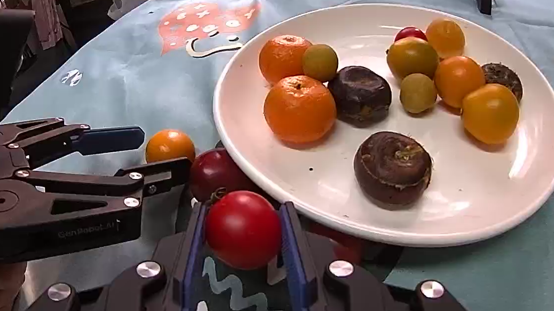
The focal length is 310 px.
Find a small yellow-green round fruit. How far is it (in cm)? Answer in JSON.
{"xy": [319, 60], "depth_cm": 19.5}
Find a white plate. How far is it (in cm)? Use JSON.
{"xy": [479, 192], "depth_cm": 13.2}
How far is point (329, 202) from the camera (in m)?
0.153
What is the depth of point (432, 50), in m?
0.188
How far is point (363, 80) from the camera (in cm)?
19.1
